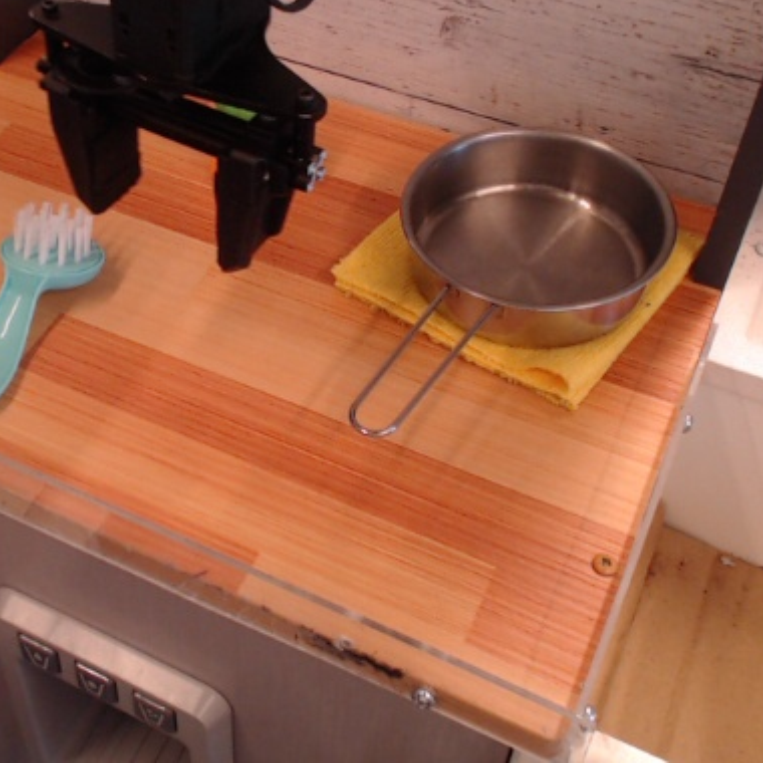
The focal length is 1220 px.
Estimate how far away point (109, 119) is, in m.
0.395
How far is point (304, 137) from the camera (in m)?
0.350
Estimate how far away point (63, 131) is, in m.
0.389
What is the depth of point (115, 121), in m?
0.403
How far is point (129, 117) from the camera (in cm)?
38.2
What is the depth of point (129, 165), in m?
0.417
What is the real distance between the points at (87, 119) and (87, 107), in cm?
0.5
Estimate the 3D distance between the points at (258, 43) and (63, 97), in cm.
6.3
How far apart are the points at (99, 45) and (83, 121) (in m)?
0.028
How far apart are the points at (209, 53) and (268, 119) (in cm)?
2.5
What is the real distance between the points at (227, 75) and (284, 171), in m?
0.032
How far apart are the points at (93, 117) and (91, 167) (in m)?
0.018
